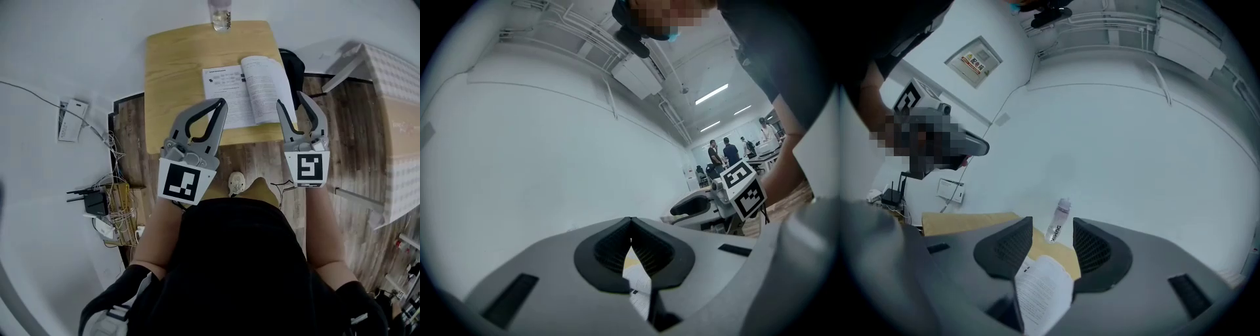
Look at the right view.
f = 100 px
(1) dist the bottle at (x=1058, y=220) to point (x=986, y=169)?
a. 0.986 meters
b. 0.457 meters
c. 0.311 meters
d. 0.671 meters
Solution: a
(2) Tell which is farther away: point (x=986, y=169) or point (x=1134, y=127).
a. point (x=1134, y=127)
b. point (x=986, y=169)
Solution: b
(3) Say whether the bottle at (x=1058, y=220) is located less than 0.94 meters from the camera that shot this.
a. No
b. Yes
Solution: b
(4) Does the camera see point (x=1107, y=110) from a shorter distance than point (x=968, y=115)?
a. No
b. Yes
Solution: b
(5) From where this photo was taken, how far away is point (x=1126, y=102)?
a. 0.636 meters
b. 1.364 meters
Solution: a
